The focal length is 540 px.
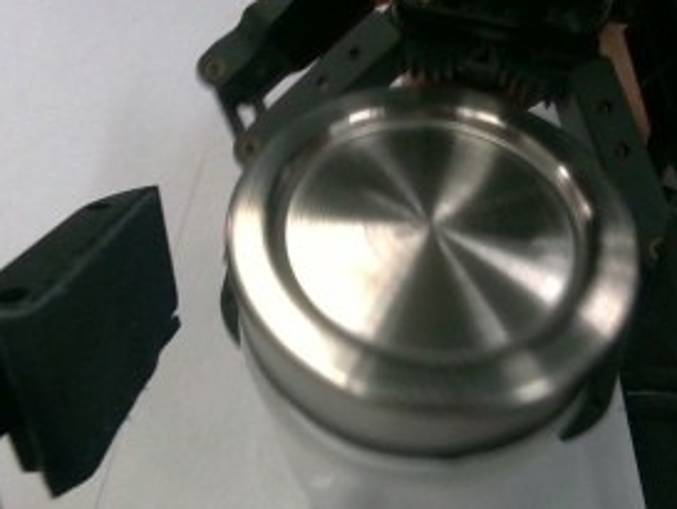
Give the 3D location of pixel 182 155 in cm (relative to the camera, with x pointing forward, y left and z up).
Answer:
(29.3, 8.2, 5.2)

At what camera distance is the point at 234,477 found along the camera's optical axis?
0.199 metres

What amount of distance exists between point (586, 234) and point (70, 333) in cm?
8.0

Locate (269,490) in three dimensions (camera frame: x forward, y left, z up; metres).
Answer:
(0.196, 0.025, -0.086)

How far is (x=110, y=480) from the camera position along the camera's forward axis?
19.9 cm

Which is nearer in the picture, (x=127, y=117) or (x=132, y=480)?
(x=132, y=480)

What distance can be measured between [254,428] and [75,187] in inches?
6.21

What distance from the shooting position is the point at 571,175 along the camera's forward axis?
96mm

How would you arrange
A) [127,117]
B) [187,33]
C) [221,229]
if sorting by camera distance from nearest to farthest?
[221,229] < [127,117] < [187,33]

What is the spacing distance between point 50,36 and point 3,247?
16.3 centimetres

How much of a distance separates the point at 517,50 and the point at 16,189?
0.252 meters

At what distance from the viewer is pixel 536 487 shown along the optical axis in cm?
19.6

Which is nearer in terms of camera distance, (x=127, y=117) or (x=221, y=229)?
(x=221, y=229)

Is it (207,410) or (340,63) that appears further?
(207,410)

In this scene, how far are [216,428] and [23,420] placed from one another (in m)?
0.151

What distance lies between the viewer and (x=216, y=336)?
232 mm

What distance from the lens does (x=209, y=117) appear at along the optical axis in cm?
31.0

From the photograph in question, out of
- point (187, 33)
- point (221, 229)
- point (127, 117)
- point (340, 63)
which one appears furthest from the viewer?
point (187, 33)

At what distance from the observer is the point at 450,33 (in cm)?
13.3

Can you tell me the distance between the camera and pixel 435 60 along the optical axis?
0.447ft

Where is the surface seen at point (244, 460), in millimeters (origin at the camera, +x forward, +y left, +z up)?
(203, 35, -77)

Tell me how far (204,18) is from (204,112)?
0.092 m

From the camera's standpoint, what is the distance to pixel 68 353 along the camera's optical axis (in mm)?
68
